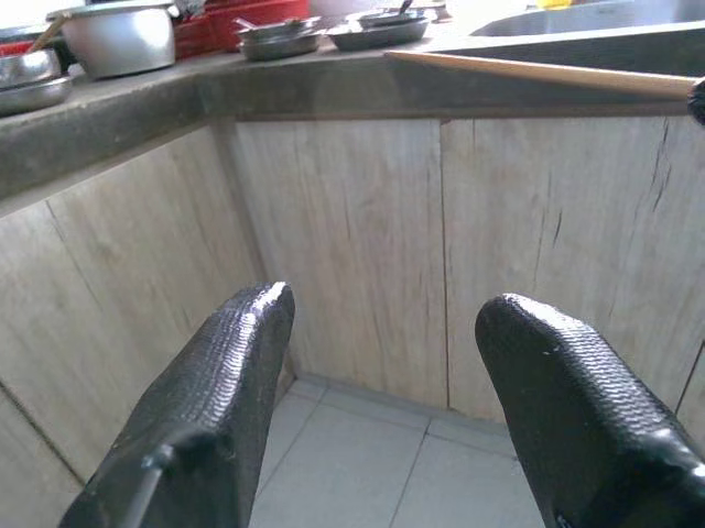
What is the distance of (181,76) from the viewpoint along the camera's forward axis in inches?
29.65

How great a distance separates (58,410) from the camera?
2.111ft

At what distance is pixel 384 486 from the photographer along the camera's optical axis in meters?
0.908

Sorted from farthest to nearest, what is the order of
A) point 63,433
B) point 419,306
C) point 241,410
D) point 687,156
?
point 419,306, point 63,433, point 687,156, point 241,410

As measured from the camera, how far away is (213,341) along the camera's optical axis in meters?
0.071

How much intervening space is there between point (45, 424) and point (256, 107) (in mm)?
576

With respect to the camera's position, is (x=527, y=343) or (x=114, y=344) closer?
(x=527, y=343)

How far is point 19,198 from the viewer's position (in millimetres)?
559

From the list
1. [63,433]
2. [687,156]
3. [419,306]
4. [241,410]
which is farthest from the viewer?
[419,306]

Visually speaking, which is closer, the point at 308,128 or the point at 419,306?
the point at 308,128

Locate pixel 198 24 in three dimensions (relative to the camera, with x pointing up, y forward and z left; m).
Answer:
(0.593, 1.076, 0.386)

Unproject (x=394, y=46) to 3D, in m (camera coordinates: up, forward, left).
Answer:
(0.344, 0.691, -0.056)

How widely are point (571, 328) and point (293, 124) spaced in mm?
753

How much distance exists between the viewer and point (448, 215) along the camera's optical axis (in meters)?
0.740

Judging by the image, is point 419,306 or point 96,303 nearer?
point 96,303

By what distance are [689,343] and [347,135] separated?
0.623 m

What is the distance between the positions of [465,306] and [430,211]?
0.654 feet

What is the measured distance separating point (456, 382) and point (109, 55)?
96.5 cm

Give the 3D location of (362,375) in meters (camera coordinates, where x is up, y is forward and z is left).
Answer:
(-0.256, 1.085, -0.011)

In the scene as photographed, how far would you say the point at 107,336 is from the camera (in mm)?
694

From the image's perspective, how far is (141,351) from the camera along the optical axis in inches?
29.71

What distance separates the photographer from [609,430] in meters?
0.060

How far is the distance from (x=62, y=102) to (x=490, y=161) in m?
0.631
